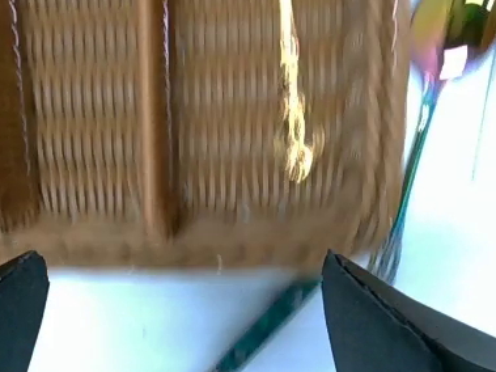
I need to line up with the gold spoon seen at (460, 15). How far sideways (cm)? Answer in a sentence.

The lateral offset of the gold spoon seen at (460, 15) from the gripper fingertips is 13.2 cm right.

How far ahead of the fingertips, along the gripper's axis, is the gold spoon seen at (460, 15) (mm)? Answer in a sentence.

Counting only the direction the gripper points, the gold spoon seen at (460, 15) is ahead of the jaw tips by 154 mm.

